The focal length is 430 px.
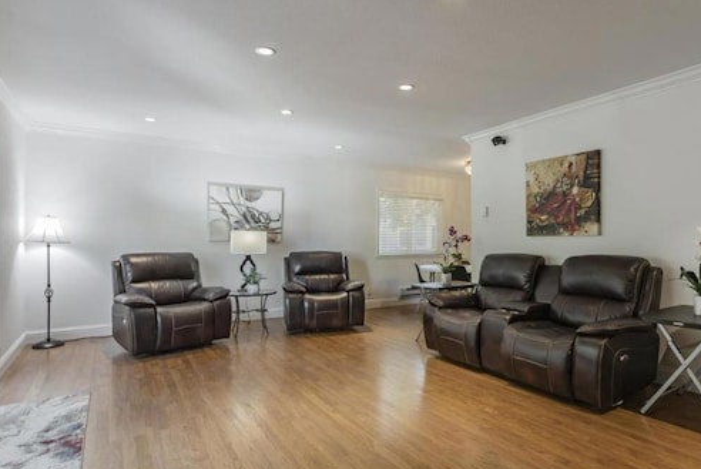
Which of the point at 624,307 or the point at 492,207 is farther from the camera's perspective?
the point at 492,207

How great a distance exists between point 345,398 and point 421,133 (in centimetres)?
325

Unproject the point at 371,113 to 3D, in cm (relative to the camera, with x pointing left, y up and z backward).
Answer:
(-23, 124, -440)

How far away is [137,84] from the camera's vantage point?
12.3 feet

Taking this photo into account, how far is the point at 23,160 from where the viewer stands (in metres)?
4.97

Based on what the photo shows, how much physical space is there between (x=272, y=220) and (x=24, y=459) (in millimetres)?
4261

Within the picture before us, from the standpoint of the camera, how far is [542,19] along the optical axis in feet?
7.95

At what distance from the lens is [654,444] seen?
234 cm

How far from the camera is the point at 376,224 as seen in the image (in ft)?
24.0

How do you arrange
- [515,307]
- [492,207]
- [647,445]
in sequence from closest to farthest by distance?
[647,445] → [515,307] → [492,207]

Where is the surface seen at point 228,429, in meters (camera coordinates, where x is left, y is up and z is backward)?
(0.74, -1.20, -2.73)

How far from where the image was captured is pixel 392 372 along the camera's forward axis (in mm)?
3781

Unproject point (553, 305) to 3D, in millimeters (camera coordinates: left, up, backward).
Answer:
(-1777, -620, -3634)

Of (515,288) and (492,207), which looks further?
(492,207)

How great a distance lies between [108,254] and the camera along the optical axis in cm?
552

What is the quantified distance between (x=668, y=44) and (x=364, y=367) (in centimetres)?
341

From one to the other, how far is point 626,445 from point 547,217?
7.72 ft

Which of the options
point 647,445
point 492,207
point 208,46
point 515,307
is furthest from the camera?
point 492,207

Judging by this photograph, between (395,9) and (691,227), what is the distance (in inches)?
108

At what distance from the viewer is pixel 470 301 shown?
432cm

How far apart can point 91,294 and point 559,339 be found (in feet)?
17.0

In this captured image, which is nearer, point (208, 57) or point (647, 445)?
point (647, 445)

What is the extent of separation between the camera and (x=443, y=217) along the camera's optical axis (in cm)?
797
